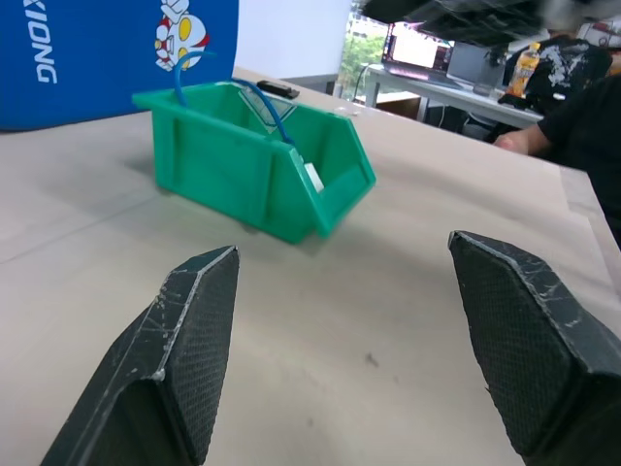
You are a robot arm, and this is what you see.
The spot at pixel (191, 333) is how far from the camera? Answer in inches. 2.6 inches
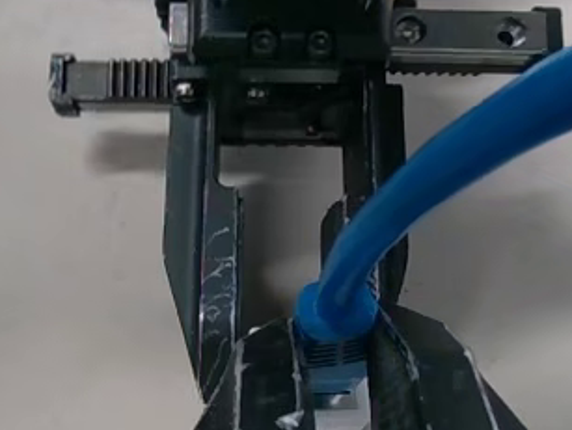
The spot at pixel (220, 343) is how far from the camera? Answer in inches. 5.0 inches
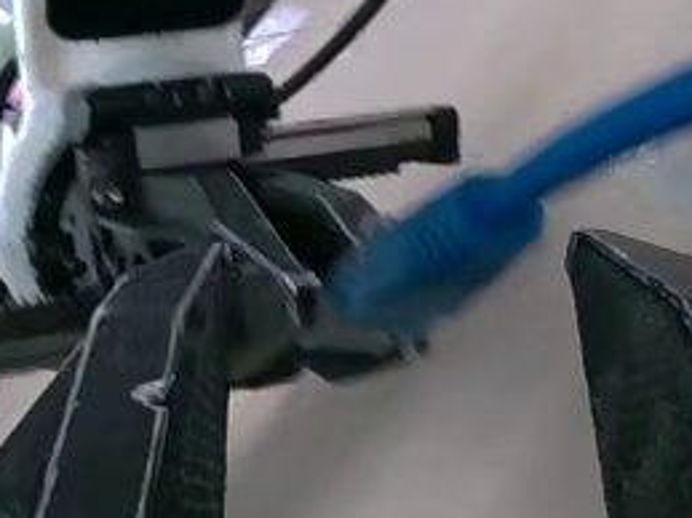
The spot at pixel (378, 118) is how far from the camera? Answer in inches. 8.6 inches
